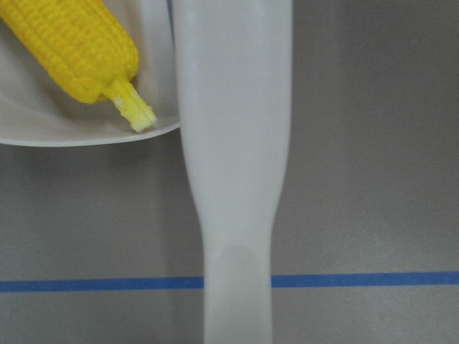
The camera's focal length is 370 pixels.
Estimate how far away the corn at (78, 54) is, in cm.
21.3
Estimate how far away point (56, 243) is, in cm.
29.4
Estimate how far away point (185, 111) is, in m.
0.126
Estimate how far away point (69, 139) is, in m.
0.229
